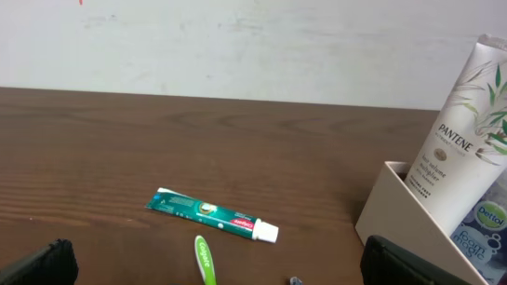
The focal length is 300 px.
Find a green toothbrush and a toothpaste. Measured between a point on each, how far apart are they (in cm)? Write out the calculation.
Green toothbrush: at (202, 249), depth ≈ 27.8 cm
Toothpaste: at (170, 202), depth ≈ 33.4 cm
Gap in the image plane ≈ 4.9 cm
Depth gap = 33.4 − 27.8 = 5.6 cm
Distance = √(gap in the image plane² + depth gap²) = √(4.9² + 5.6²) = 7.4 cm
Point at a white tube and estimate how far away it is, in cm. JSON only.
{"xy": [460, 163], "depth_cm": 22.2}
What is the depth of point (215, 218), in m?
0.31
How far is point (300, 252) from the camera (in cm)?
30.4
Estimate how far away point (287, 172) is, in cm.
41.7
